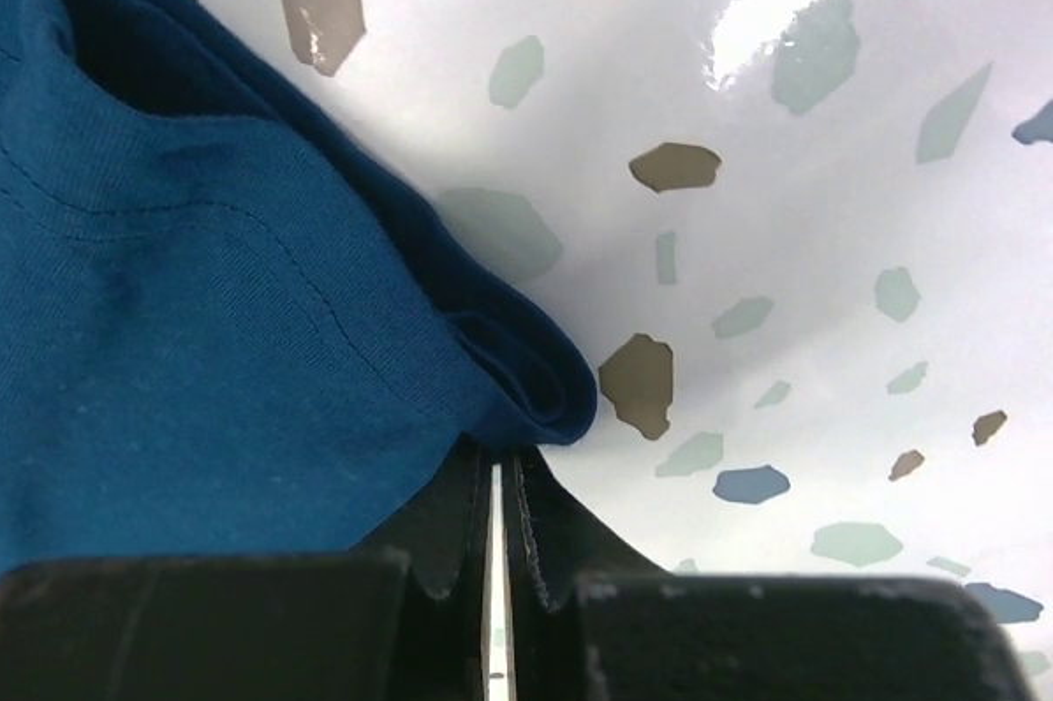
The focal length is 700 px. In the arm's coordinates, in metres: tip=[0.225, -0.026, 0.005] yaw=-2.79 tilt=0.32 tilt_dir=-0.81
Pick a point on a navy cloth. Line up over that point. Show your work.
Navy cloth: at (213, 340)
Going straight down, the gripper lands at: (497, 439)
Offset right in the picture ~ -0.058 m
Offset up in the picture ~ 0.021 m
Picture right, in the arm's axes = (cos(yaw), sin(yaw)) = (cos(-2.79), sin(-2.79)) = (-0.939, -0.344)
Picture up, in the arm's axes = (-sin(yaw), cos(yaw)) = (0.344, -0.939)
Move = offset right * picture right + offset up * picture up = -0.058 * (-0.939, -0.344) + 0.021 * (0.344, -0.939) = (0.062, 0.000) m
Target = tip + move = (0.225, -0.026) + (0.062, 0.000) = (0.287, -0.026) m
Length of the move = sqrt(0.062**2 + 0.000**2) = 0.062 m
Lined up to begin with (within 0.02 m)? 0.062 >= 0.02, so no
